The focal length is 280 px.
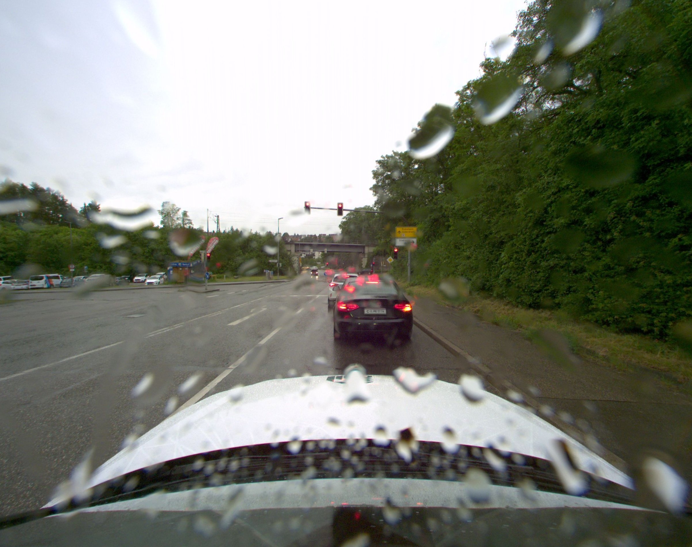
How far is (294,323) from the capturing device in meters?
8.28

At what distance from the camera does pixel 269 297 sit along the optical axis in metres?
16.9

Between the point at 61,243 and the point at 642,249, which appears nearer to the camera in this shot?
the point at 642,249

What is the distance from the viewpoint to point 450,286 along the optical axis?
13655 millimetres

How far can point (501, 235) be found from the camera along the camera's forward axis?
9.48 m

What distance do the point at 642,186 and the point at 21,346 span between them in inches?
495

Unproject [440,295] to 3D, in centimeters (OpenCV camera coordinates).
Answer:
(460, 107, 1360)

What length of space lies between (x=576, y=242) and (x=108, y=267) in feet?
236

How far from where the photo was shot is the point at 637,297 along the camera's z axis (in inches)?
204

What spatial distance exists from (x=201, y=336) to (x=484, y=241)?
10.3 metres

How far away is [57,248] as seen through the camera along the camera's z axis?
52.4 meters

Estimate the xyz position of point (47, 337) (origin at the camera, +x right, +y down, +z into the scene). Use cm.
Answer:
(-741, 156, 692)

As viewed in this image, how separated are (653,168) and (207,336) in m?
9.35

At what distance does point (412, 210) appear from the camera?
103 ft

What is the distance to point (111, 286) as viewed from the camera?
36.2m

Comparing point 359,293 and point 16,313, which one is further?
point 16,313

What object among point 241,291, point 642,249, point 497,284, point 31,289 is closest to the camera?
point 642,249

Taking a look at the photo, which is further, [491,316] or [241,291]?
[241,291]

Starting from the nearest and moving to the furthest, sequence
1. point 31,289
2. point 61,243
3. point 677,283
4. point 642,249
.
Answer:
1. point 677,283
2. point 642,249
3. point 31,289
4. point 61,243

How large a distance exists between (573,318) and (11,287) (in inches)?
2211

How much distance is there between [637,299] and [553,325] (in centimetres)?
169

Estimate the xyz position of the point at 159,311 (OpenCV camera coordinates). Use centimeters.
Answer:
(-789, 157, 1177)

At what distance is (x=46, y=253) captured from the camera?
50.4 meters
